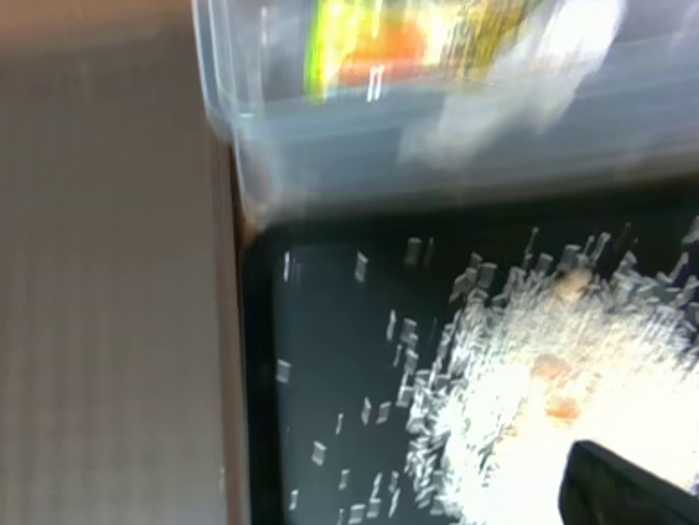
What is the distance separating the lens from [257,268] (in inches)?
12.21

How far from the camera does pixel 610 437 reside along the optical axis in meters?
0.283

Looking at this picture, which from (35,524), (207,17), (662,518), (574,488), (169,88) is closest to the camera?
(662,518)

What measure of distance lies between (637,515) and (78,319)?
0.969 feet

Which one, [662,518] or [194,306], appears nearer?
[662,518]

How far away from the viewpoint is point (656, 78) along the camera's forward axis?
0.300m

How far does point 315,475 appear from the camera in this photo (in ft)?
0.935

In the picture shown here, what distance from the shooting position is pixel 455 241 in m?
0.315

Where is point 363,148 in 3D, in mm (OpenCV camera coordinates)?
(7, -61, 320)

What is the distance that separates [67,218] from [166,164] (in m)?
0.067

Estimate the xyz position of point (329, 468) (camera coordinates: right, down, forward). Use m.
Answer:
(-0.010, 0.102, 0.286)

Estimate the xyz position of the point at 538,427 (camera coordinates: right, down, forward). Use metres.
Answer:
(0.087, 0.077, 0.286)

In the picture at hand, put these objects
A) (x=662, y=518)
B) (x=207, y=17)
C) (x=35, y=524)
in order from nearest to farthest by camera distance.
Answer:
(x=662, y=518), (x=207, y=17), (x=35, y=524)

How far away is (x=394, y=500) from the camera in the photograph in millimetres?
281

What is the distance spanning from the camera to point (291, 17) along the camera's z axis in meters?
0.327

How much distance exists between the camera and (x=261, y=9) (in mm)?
327

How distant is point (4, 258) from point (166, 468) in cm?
15.8

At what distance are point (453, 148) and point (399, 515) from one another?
18.6cm

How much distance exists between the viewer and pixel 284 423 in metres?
0.291

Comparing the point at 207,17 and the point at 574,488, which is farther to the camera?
the point at 207,17

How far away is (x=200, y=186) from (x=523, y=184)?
173 mm

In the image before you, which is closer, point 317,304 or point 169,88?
point 317,304

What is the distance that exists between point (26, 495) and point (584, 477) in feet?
0.963
